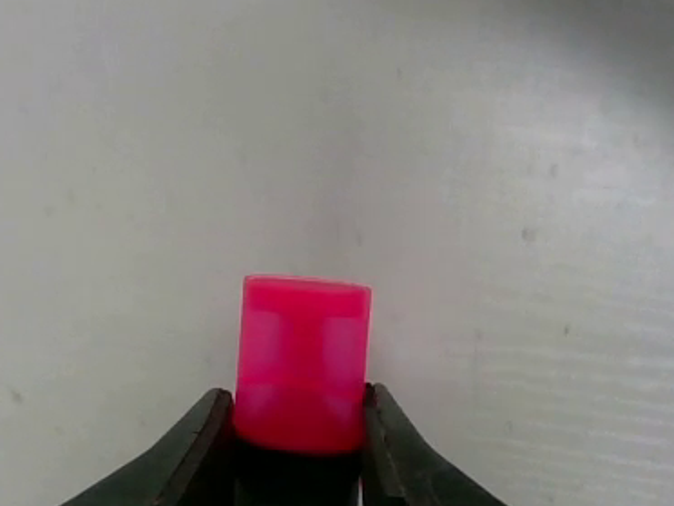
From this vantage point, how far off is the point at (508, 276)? 18.4 centimeters.
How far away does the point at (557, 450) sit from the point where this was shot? 18.0 centimeters.
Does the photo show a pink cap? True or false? True.
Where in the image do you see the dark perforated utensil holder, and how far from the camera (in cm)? The camera can't see the dark perforated utensil holder from here.
